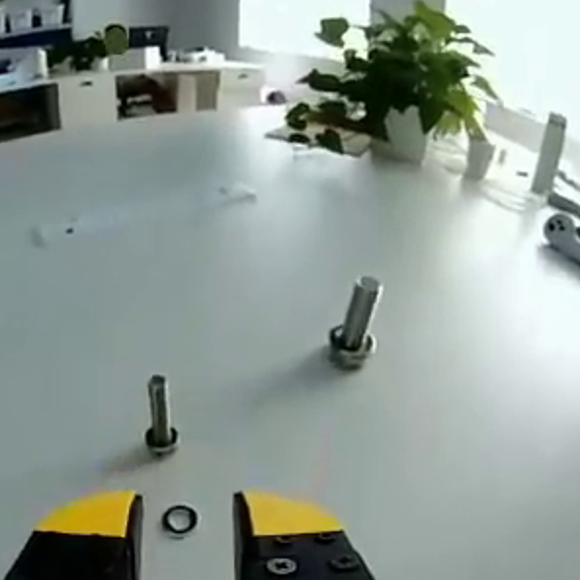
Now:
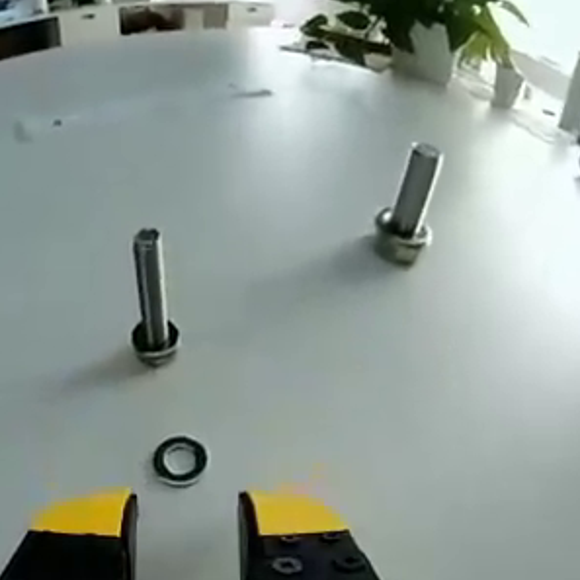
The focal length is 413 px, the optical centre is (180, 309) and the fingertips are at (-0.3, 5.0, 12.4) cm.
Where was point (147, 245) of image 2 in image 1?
[157, 387]
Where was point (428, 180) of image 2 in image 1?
[370, 305]
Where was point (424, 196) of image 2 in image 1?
[367, 317]
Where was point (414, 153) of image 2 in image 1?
[357, 287]
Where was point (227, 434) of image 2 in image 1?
[218, 496]
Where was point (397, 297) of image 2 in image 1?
[347, 396]
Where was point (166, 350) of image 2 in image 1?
[170, 446]
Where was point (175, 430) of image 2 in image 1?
[176, 501]
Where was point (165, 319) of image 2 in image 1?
[168, 426]
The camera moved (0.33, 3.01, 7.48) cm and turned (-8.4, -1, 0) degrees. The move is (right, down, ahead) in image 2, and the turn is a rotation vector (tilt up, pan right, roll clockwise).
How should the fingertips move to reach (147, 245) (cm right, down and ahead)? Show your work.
Same point in image 1: (157, 387)
Lens distortion: small
Without the rotation = (157, 387) rotated by (8.4, 1, 0) degrees = (165, 326)
Disparity in y = 326 - 245 = 81 px
Pixels from centre = 326 - 309 = 17 px
Depth = (focal length * move down - pixels from centre * move ahead) / disparity = (413 * 3.01 - 17 * 7.48) / 81 = (1243.13 - 127.16) / 81 = 1115.97 / 81 = 13.8 cm
Right of the camera = (x - centre x) * depth / focal length = (147 - 180) * 13.8 / 413 = -1.1 cm
Down from the camera = (y - centre y) * depth / focal length = (245 - 309) * 13.8 / 413 = -2.1 cm
From the fingertips = (right, down, depth) - fingertips = (-1.1, -2.1, 13.8) - (-0.3, 5.0, 12.4) = (-0.8, -7.1, 1.4) cm
Would closing now pinch that exact spot? no
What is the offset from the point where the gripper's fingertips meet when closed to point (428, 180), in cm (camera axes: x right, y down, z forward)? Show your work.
Same point in image 1: (370, 305)
Lens distortion: too large to triangulate
Depth by eye: about 18.8 cm
Right of the camera: about 13.6 cm
Down from the camera: about -7.0 cm
From the fingertips = (right, down, depth) - fingertips = (13.6, -7.0, 18.8) - (-0.3, 5.0, 12.4) = (13.9, -12.0, 6.4) cm
Would closing now pinch that exact spot? no
